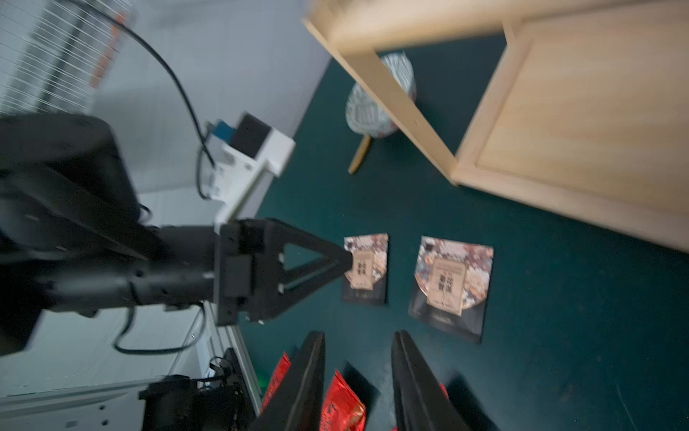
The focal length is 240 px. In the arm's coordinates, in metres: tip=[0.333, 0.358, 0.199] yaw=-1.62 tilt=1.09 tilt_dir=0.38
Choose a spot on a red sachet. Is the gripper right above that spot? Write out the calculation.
Red sachet: at (343, 415)
Where the gripper would land: (480, 346)
Gap right in the picture ≈ -0.169 m
Gap up in the picture ≈ -0.071 m
Picture right, in the arm's axes = (cos(yaw), sin(yaw)) = (cos(-1.62), sin(-1.62)) = (-0.049, -0.999)
Picture up, in the arm's axes = (-sin(yaw), cos(yaw)) = (0.999, -0.049)
Move = gap right × picture right + gap up × picture up = -0.169 × (-0.049, -0.999) + (-0.071) × (0.999, -0.049) = (-0.063, 0.172) m
Target = tip + move = (0.333, 0.358) + (-0.063, 0.172) = (0.270, 0.530) m
Distance to move = √((-0.063)² + 0.172²) = 0.183 m
Lined up (within 0.02 m)? 0.183 ≥ 0.02, so no
